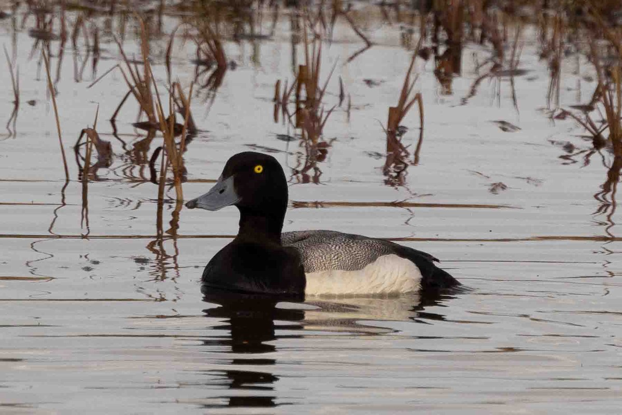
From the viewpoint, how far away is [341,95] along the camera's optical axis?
26031 mm

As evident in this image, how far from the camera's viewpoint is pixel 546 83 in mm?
29156

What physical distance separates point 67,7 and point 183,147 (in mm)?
16923

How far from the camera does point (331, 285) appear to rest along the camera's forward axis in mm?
14680

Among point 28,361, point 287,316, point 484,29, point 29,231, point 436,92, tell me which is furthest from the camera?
point 484,29

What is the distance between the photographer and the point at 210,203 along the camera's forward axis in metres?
15.1

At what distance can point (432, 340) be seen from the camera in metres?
12.8

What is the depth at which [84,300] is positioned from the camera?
13.8m

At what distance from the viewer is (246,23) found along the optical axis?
35625 millimetres

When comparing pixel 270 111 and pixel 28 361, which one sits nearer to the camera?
pixel 28 361

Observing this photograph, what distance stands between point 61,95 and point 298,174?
579cm

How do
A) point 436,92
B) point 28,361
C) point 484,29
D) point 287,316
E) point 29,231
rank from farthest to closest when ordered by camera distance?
point 484,29
point 436,92
point 29,231
point 287,316
point 28,361

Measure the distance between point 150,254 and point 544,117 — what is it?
10.4 meters

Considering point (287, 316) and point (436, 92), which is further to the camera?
point (436, 92)

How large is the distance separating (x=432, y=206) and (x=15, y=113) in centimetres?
632

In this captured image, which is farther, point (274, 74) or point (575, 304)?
point (274, 74)

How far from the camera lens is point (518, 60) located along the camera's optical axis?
29.8m

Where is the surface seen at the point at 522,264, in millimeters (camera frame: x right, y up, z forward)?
(1265, -342, 15852)

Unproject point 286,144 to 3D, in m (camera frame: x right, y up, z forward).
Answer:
(-0.21, 0.53, 22.61)

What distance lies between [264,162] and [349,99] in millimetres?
9871

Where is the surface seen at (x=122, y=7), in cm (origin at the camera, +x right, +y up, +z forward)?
(-256, 273, 3609)

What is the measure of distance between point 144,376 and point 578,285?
4334 mm

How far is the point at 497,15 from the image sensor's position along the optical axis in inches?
1501
